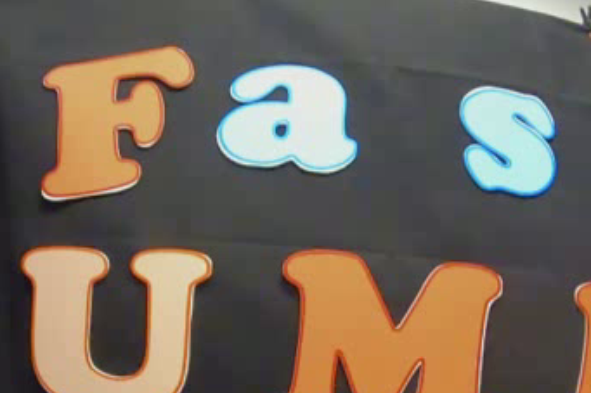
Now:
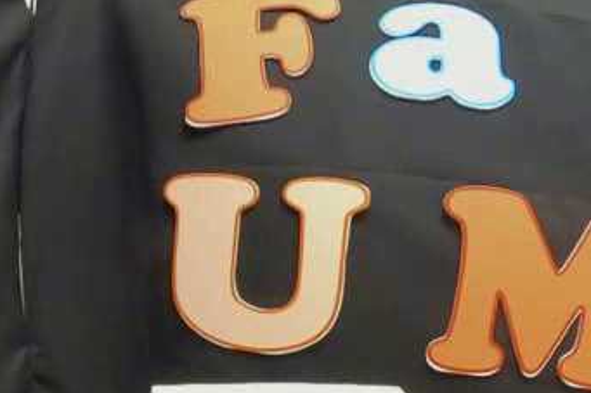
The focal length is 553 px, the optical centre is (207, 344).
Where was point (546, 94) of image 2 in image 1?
[388, 153]
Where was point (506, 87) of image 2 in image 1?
[349, 149]
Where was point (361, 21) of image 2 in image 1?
[213, 88]
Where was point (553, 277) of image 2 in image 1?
[391, 334]
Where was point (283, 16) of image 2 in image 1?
[139, 84]
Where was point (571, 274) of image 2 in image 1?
[408, 329]
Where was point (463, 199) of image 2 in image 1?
[301, 264]
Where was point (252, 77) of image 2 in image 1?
[105, 148]
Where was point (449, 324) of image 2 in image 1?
[291, 384]
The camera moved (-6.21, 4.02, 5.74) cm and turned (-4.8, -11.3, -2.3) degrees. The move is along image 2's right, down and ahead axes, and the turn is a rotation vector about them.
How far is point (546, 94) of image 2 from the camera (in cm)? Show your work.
Same point in image 1: (388, 153)
Lens distortion: too large to triangulate
Depth ≈ 69.2 cm
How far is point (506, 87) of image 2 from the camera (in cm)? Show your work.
Same point in image 1: (349, 149)
Lens distortion: too large to triangulate
Depth ≈ 71.6 cm
